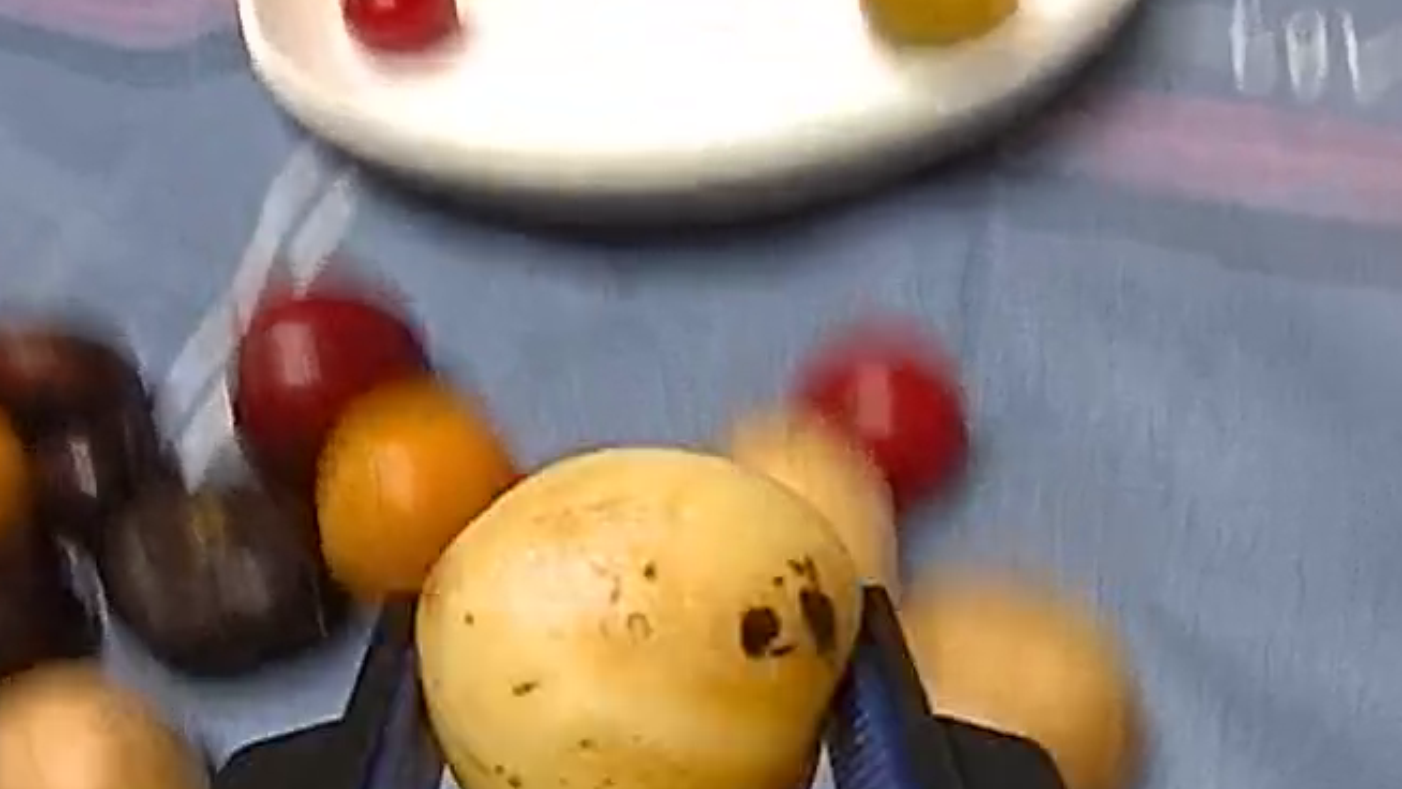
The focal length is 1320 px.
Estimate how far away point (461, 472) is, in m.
0.22
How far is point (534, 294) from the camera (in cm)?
28.9
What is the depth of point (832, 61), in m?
0.32
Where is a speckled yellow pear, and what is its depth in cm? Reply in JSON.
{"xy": [644, 678], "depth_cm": 9.4}
